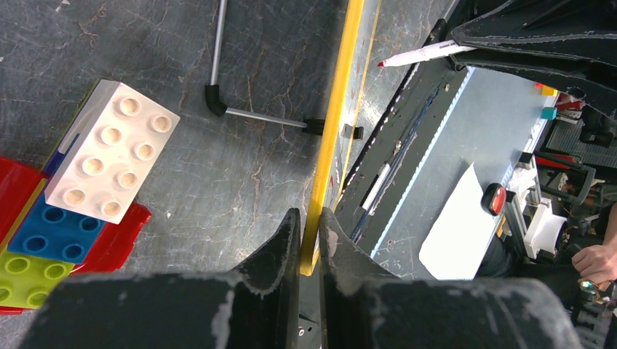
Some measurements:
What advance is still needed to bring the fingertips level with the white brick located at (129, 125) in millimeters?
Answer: 34
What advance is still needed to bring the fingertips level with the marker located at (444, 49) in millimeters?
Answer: 123
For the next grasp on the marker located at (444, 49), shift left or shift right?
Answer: right
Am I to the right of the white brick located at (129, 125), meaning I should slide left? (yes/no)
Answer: Yes.
